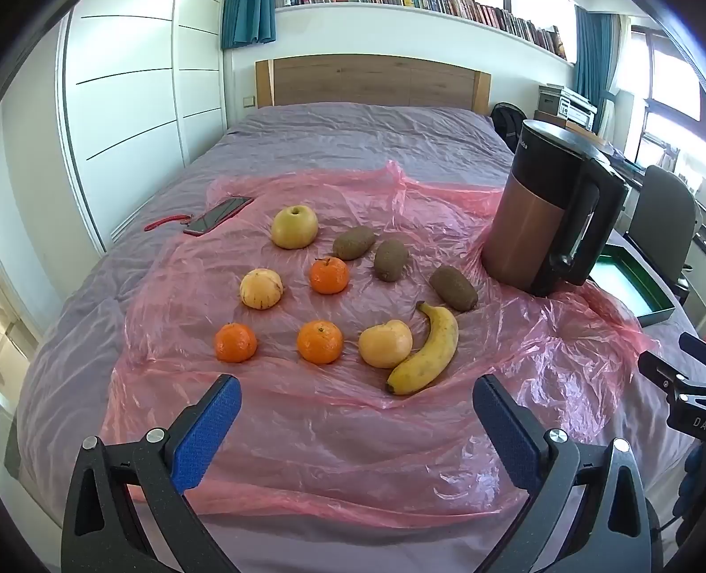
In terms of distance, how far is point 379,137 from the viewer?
1.00 metres

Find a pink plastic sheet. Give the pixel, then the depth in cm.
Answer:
(336, 424), 19.8 cm

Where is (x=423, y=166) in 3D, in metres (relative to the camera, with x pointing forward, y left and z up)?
(0.717, -0.203, 0.350)

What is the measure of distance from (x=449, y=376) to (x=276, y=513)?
0.20m

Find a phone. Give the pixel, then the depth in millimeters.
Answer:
(218, 215), 511 millimeters

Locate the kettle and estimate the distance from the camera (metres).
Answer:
(543, 211), 0.266 metres

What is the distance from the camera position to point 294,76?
1357 millimetres

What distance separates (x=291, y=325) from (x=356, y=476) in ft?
0.58

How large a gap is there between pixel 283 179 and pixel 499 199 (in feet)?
1.50

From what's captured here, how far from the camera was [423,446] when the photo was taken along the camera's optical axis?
181mm

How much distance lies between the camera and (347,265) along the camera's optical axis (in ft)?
1.22

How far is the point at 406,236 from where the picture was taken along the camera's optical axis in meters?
0.41

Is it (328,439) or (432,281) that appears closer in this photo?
(328,439)

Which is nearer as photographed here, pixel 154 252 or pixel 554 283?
pixel 554 283

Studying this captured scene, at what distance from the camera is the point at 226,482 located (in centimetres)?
14.7

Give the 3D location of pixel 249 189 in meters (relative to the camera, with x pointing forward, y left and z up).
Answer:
(0.576, 0.240, 0.227)

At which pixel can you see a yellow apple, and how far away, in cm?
(295,227), 38.8 cm

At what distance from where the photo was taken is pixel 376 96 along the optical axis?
1.46 metres

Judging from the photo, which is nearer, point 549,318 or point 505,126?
point 549,318

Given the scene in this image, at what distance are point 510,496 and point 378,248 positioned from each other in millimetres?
331

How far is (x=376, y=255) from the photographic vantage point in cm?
36.0

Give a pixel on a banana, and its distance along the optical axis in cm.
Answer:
(427, 349), 25.4 cm
